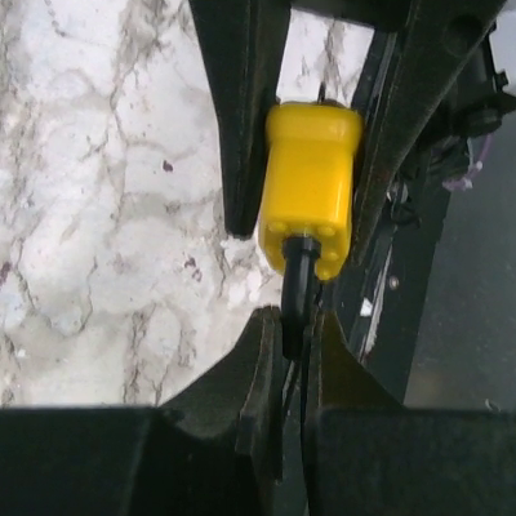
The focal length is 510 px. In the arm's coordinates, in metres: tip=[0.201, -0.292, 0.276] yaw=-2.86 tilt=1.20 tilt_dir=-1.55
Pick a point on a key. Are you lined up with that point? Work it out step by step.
Key: at (296, 290)
Going straight down, the gripper lands at: (111, 355)
Offset right in the picture ≈ -0.012 m, ignoring height (the point only appears right of the landing spot because of the viewpoint)
Offset up in the picture ≈ 0.005 m
Picture right, in the arm's axes = (cos(yaw), sin(yaw)) = (cos(-2.86), sin(-2.86)) = (-0.961, -0.278)
Picture up, in the arm's axes = (-sin(yaw), cos(yaw)) = (0.278, -0.961)
Move = offset right * picture right + offset up * picture up = -0.012 * (-0.961, -0.278) + 0.005 * (0.278, -0.961) = (0.013, -0.001) m
Target = tip + move = (0.201, -0.292) + (0.013, -0.001) = (0.214, -0.293) m
Distance to move = sqrt(0.013^2 + (-0.001)^2) = 0.013 m
Lined up (within 0.02 m)? 0.013 < 0.02, so yes
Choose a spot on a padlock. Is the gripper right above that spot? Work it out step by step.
Padlock: at (311, 183)
Going straight down, the gripper lands at: (111, 355)
Offset right in the picture ≈ -0.012 m, ignoring height (the point only appears right of the landing spot because of the viewpoint)
Offset up in the picture ≈ 0.031 m
Picture right, in the arm's axes = (cos(yaw), sin(yaw)) = (cos(-2.86), sin(-2.86)) = (-0.961, -0.278)
Picture up, in the arm's axes = (-sin(yaw), cos(yaw)) = (0.278, -0.961)
Move = offset right * picture right + offset up * picture up = -0.012 * (-0.961, -0.278) + 0.031 * (0.278, -0.961) = (0.020, -0.026) m
Target = tip + move = (0.201, -0.292) + (0.020, -0.026) = (0.221, -0.318) m
Distance to move = sqrt(0.020^2 + (-0.026)^2) = 0.033 m
Lined up (within 0.02 m)? 0.033 >= 0.02, so no
